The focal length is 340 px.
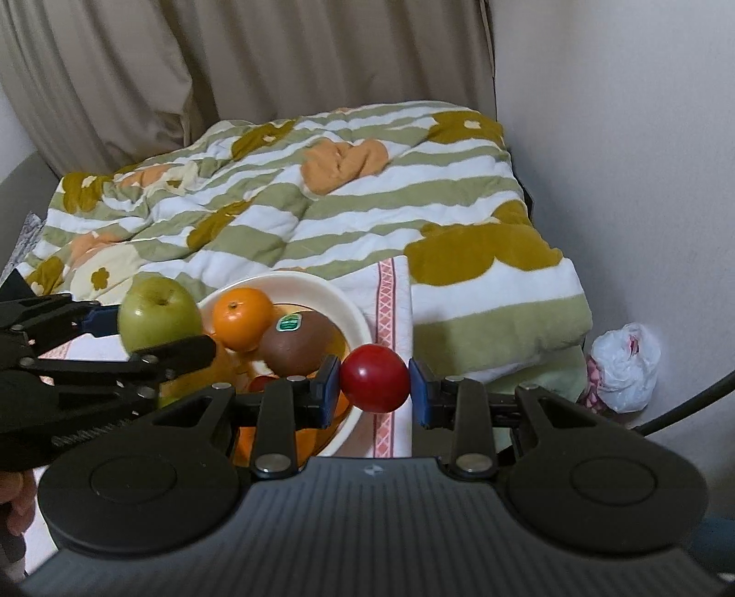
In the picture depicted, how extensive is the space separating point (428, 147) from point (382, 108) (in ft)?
1.215

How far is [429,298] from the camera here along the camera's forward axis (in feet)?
1.449

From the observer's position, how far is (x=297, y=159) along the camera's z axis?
0.815 metres

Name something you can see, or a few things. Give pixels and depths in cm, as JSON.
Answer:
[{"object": "bag", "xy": [625, 367], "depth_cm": 45.6}, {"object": "kiwi", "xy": [298, 342], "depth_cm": 24.9}, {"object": "red fruit", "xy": [374, 379], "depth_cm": 12.6}, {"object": "quilt", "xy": [367, 206], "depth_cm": 72.0}, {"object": "apple", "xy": [159, 317], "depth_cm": 15.4}, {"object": "orange", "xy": [241, 318], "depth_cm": 26.7}]

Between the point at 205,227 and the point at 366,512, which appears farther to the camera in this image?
the point at 205,227

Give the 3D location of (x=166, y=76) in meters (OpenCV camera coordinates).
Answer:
(-0.767, -0.767, 0.936)

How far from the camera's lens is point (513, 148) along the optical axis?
1011 millimetres

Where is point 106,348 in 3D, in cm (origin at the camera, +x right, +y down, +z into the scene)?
(-33.1, 8.3, 32.9)

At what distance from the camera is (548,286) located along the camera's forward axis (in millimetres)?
390

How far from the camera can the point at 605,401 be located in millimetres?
476

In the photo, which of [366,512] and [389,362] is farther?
[389,362]

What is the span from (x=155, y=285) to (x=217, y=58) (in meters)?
1.279

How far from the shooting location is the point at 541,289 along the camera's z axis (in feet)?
1.283

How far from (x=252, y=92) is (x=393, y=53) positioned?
573 millimetres

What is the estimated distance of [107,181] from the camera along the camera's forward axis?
0.915 metres

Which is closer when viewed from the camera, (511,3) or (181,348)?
(181,348)

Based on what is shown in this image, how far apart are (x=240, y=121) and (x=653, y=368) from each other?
1516mm

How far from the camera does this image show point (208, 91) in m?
1.102
